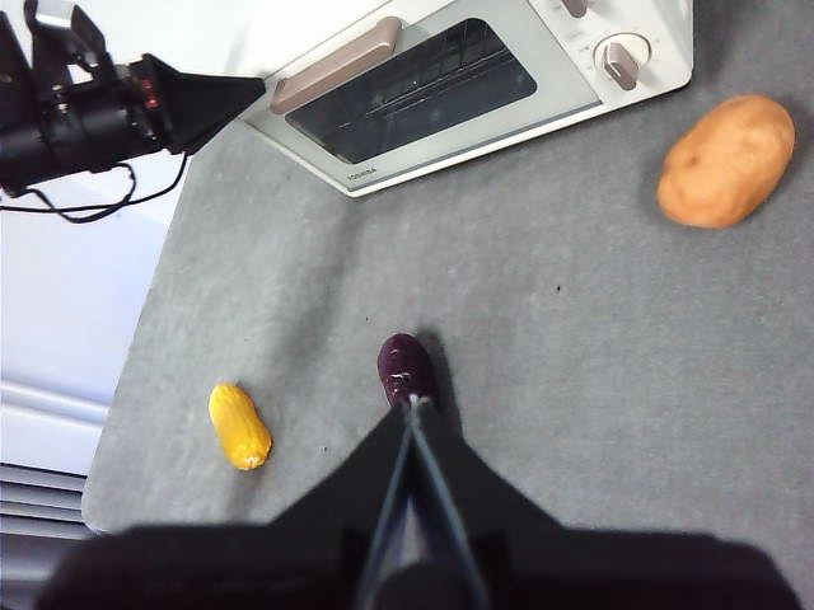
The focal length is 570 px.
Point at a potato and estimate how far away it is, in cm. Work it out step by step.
Pixel: (725, 160)
Opposite edges: (692, 128), (765, 201)
Size in the image = √((765 - 692)² + (201 - 128)²) = 103 px
Actual size ≈ 6.5 cm
Depth = focal length × actual size / size in the image = 570 × 6.5 / 103 = 36.0 cm
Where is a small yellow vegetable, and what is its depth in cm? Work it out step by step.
Pixel: (241, 427)
Opposite edges: (217, 434), (259, 417)
Size in the image = √((259 - 217)² + (434 - 417)²) = 45 px
Actual size ≈ 4.7 cm
Depth = focal length × actual size / size in the image = 570 × 4.7 / 45 = 59.5 cm
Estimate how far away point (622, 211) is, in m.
0.45
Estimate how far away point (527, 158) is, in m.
0.53
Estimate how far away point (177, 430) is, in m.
0.75
